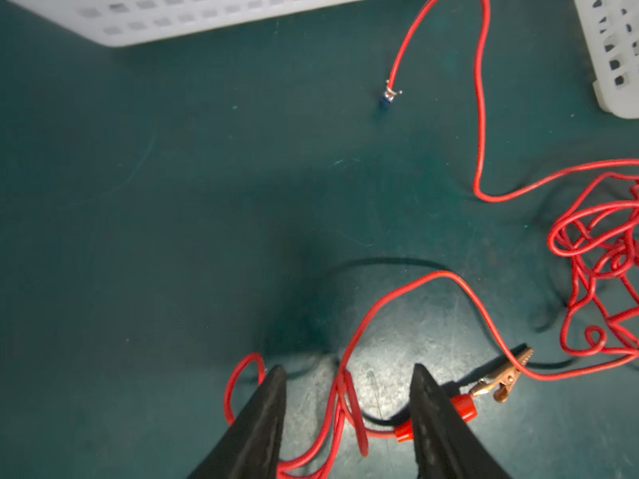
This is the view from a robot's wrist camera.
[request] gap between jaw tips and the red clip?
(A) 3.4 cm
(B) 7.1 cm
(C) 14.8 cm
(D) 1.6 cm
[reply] (B)
